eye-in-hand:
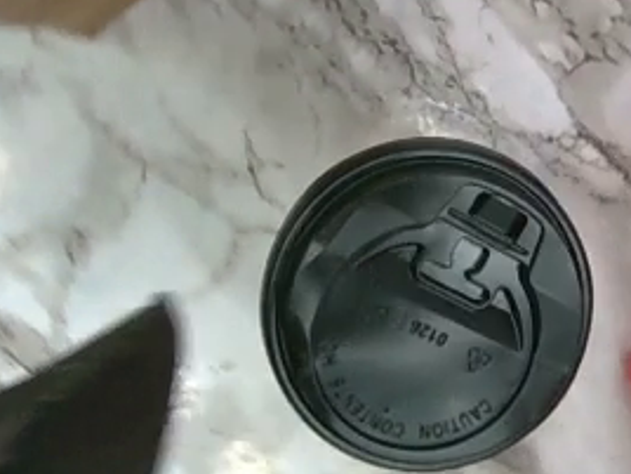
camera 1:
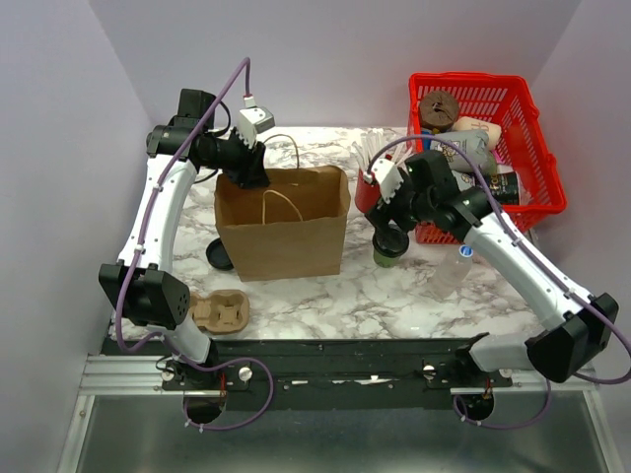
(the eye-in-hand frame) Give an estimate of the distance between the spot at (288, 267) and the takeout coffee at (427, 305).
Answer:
My estimate is 3.7 centimeters.
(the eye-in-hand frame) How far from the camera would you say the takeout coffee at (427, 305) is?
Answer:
23.8 centimeters, roughly.
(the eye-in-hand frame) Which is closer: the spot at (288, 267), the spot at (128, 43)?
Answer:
Should be the spot at (288, 267).
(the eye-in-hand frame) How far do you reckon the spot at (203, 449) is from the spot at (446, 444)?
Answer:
Close to 14.5 centimeters.
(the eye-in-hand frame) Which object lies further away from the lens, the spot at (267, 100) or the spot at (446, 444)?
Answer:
That would be the spot at (267, 100).
